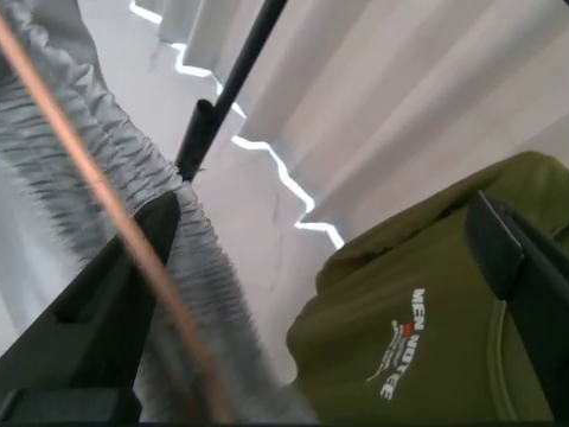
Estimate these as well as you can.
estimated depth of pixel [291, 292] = 1.33 m
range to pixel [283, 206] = 1.50 m
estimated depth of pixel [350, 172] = 1.31 m
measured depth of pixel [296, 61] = 1.27 m
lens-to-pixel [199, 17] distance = 1.44 m
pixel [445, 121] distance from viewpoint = 1.03 m
